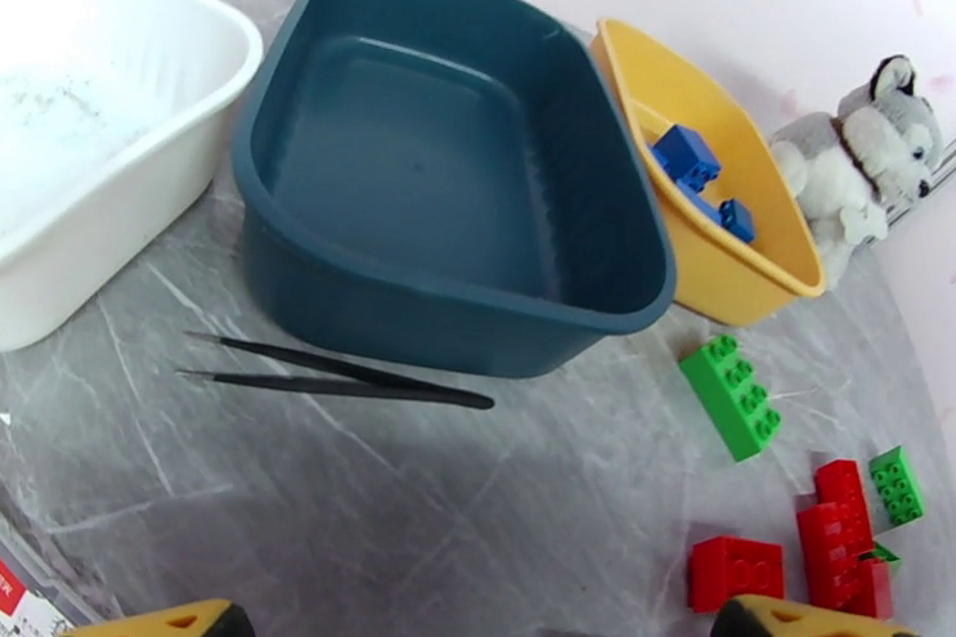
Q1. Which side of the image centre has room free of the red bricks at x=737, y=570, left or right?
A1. left

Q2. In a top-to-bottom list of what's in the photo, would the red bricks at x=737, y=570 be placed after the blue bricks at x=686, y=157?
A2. yes

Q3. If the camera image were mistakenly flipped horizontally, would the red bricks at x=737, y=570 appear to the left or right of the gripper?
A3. left

